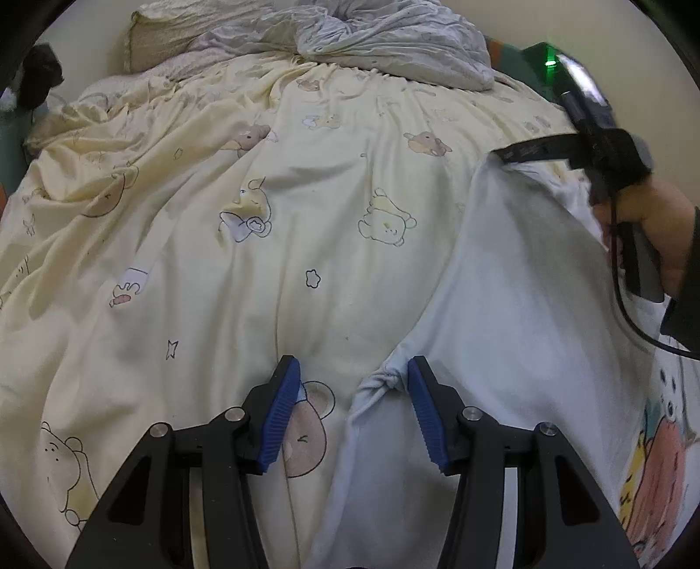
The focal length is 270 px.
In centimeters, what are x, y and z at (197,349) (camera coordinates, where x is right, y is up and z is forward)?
(-6.6, -2.5, 10.2)

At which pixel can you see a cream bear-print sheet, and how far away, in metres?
(219, 285), 0.120 metres

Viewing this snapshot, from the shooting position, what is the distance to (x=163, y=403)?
0.284 feet

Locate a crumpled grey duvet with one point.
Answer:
(393, 43)

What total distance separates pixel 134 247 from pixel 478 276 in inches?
8.11

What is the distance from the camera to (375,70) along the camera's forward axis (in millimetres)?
451

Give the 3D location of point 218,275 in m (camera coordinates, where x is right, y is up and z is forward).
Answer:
(-0.065, 0.009, 0.123)

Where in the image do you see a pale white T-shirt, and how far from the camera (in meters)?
(503, 306), 0.135 meters

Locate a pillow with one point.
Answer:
(162,40)

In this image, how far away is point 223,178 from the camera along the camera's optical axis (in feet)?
0.556

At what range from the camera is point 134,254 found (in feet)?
0.391

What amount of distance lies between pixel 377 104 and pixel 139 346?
0.382 metres

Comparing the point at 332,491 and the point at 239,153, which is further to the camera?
the point at 239,153

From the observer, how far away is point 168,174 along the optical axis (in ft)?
0.519

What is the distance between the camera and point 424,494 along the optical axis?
8.1cm

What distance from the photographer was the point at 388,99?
330 millimetres

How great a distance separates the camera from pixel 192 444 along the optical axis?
2.48 inches

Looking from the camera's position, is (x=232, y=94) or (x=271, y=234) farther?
(x=232, y=94)

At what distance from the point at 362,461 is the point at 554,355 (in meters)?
0.120

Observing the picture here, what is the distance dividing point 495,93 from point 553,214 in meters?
0.679

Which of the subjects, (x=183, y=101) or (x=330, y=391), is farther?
(x=183, y=101)

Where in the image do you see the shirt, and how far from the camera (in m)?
(384, 378), 0.106 m
